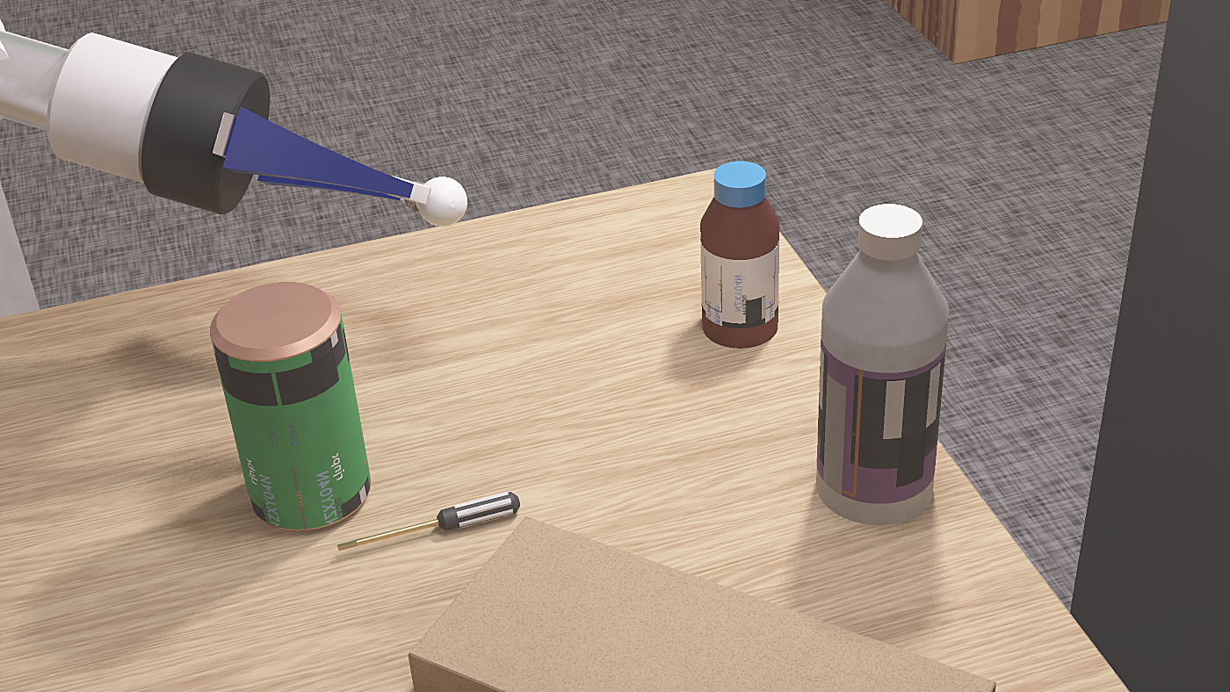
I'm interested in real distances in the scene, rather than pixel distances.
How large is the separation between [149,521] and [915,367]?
41.7 centimetres

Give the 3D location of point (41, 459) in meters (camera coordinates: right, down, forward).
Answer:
(-0.327, 0.065, 0.950)

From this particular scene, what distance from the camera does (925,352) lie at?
2.665 ft

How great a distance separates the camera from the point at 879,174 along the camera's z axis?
2.37 m

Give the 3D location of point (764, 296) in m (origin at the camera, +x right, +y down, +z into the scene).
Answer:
(0.089, -0.029, 0.985)

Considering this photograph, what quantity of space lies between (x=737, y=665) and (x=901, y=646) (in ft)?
0.30

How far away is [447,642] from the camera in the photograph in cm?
78.5

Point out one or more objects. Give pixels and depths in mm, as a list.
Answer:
- bulb (442, 202): 911 mm
- screwdriver (454, 517): 879 mm

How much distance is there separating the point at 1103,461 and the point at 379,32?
1.69 meters

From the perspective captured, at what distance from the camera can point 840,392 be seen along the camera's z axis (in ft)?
2.74

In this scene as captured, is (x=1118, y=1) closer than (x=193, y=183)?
No

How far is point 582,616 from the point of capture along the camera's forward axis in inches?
31.28

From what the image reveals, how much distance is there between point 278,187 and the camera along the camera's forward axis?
241.8 centimetres

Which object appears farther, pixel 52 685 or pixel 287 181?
pixel 287 181

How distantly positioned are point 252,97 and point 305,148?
5.5 cm

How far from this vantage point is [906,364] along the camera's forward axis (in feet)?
2.66

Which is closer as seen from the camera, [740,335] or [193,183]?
[193,183]

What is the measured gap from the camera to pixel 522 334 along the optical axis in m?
1.02
